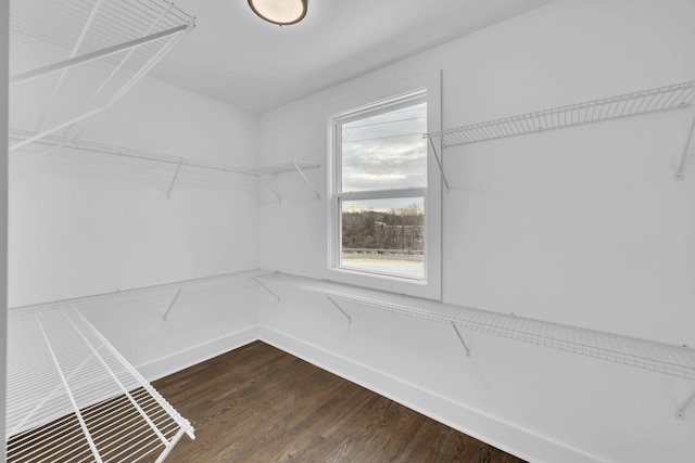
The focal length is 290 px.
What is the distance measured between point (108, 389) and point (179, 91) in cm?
224

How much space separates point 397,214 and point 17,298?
232 cm

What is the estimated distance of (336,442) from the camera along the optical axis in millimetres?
1607

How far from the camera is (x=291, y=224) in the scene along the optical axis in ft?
8.70

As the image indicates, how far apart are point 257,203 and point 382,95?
1.60 m

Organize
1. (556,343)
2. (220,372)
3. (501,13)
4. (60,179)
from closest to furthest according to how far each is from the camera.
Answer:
(556,343) → (501,13) → (60,179) → (220,372)

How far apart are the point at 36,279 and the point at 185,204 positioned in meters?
0.98

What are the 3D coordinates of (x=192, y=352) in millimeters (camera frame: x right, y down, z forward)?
(-1289, 1013, 2443)

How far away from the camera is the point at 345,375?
2240 mm

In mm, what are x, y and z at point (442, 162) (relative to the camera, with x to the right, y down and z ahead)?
(572, -418, 1767)

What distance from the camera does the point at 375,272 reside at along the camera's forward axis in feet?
7.21

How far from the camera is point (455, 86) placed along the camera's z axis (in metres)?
1.72

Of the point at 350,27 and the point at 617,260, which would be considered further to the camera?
the point at 350,27

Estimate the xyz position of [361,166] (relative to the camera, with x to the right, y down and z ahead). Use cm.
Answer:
(11, -51, 229)

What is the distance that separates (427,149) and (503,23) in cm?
73

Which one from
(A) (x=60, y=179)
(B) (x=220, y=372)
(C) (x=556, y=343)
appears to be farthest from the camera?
(B) (x=220, y=372)

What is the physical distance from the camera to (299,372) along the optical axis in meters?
2.32

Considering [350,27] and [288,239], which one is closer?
[350,27]

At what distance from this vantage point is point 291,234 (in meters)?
2.65

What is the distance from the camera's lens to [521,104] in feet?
4.95

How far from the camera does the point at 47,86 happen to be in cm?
175

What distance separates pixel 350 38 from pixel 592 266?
173 centimetres

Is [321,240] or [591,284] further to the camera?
[321,240]
